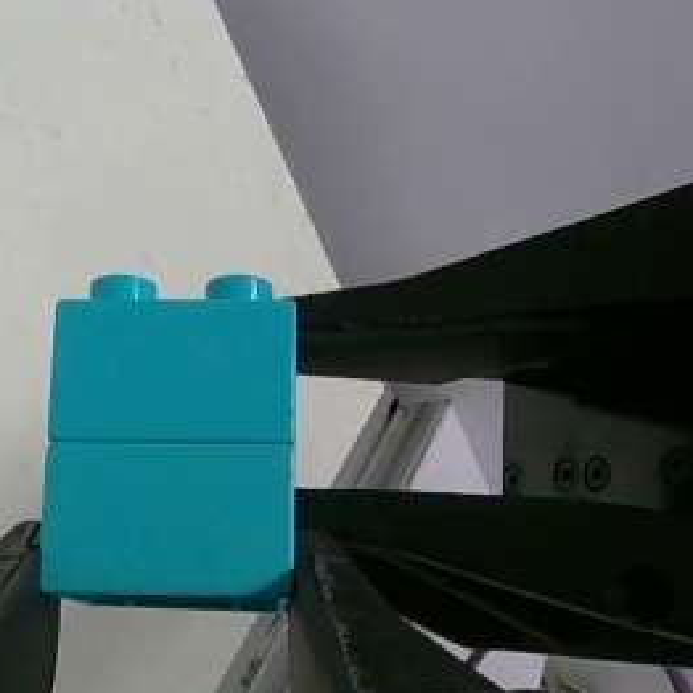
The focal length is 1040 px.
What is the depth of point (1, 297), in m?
0.384
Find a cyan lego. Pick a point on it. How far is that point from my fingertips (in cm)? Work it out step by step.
Where the fingertips would meet: at (173, 547), depth ~ 14.9 cm
Cyan lego: at (167, 501), depth ~ 13.1 cm
Ahead = object depth - fingertip depth = 13.1 - 14.9 = -1.8 cm
Right of the fingertips ~ 0.0 cm
Down from the fingertips ~ -0.8 cm
Distance = sqrt(ahead**2 + right**2 + down**2) = sqrt((-1.8)**2 + 0.0**2 + (-0.8)**2) = 2.0 cm
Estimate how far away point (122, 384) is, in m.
0.135
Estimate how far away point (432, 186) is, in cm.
60.4
